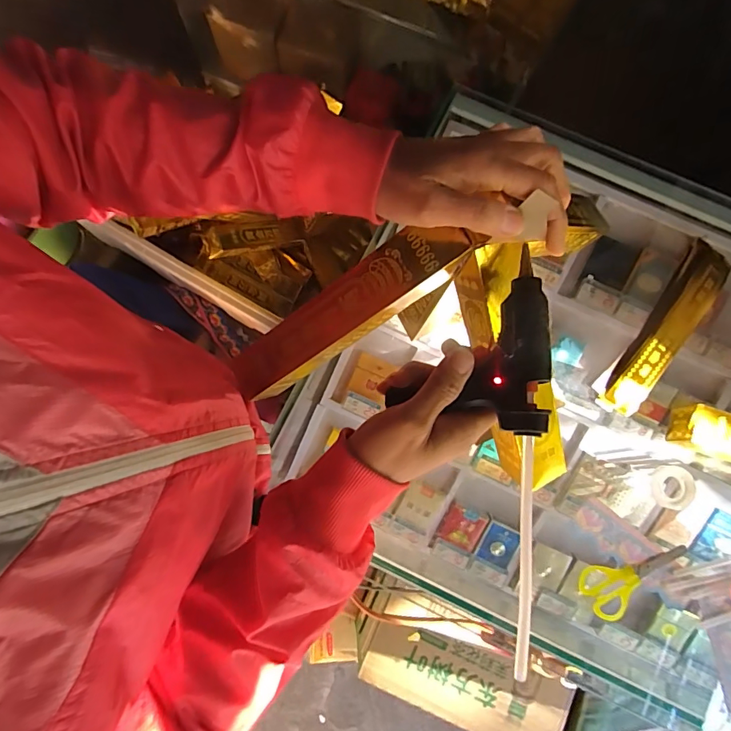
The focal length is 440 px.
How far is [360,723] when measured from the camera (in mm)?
1127

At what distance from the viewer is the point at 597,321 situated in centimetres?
59.9

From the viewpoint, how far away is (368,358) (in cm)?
65.0

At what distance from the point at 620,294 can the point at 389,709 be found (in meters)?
1.18

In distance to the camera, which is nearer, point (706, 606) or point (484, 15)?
point (706, 606)

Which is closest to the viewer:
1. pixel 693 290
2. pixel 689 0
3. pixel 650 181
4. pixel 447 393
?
pixel 447 393

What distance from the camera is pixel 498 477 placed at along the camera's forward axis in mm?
621

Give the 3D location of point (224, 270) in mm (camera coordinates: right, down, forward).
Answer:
(-295, -199, 917)

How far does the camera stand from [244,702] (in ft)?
0.92

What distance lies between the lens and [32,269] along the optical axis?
0.672ft

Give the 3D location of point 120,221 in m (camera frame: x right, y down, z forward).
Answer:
(-0.533, -0.314, 0.953)

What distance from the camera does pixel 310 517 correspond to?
275 millimetres

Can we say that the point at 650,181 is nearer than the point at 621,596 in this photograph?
No

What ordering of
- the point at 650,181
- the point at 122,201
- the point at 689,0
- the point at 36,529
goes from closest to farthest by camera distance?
the point at 36,529
the point at 122,201
the point at 650,181
the point at 689,0

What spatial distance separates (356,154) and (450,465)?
48.2cm

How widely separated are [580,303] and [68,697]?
0.62 meters

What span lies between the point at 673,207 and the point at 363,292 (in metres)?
0.49

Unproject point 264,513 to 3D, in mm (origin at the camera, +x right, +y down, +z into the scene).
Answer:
(-68, 99, 294)

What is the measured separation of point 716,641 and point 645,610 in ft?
0.60

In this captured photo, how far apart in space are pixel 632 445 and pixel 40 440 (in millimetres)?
676

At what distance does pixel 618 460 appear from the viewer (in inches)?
24.48

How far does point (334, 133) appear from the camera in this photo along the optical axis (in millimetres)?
287

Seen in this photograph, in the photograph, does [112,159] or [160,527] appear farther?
[112,159]
